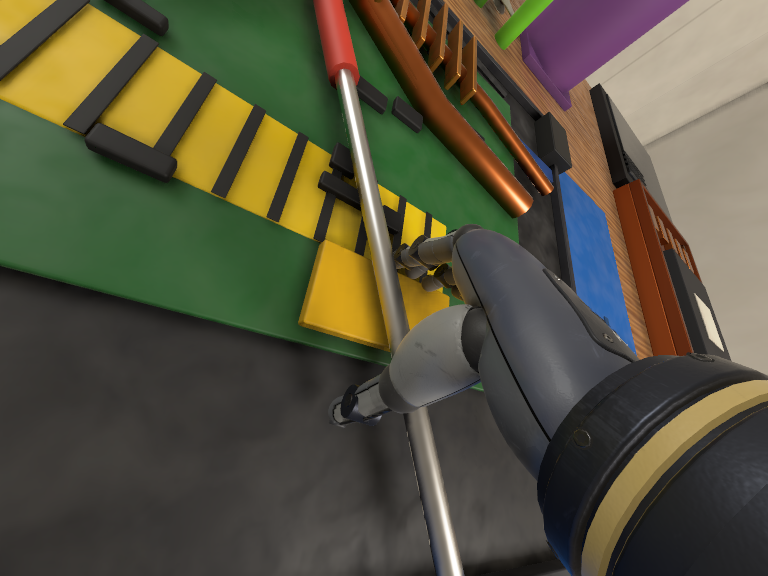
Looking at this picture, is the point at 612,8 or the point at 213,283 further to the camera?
the point at 612,8

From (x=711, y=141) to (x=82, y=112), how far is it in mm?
2567

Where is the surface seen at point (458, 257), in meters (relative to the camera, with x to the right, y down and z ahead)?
(0.032, -0.013, 0.122)

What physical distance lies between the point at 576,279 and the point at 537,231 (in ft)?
0.46

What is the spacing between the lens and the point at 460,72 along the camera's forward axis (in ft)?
1.11

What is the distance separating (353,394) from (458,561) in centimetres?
11.5

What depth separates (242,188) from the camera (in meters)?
0.18

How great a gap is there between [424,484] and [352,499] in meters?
0.05

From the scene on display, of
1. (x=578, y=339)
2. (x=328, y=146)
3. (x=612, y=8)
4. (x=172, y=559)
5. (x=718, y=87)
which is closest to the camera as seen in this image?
(x=578, y=339)

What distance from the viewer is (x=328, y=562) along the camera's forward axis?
159 millimetres

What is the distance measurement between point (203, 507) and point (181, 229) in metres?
0.14

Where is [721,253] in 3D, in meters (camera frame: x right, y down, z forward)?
(1.665, -0.170, 1.421)

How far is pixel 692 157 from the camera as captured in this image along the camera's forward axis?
165.4 cm

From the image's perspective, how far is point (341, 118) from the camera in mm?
248

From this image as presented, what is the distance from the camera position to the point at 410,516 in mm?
194

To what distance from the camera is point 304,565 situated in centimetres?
15.3

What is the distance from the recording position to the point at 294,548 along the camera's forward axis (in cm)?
15.2

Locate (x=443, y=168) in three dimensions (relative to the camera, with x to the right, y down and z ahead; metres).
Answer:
(0.066, -0.132, 0.317)

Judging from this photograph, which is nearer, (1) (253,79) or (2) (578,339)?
(2) (578,339)

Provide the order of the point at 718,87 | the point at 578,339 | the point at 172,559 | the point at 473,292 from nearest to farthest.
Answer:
the point at 578,339, the point at 473,292, the point at 172,559, the point at 718,87

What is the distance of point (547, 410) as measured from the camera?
0.07 metres

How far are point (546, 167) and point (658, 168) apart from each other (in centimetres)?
197.2
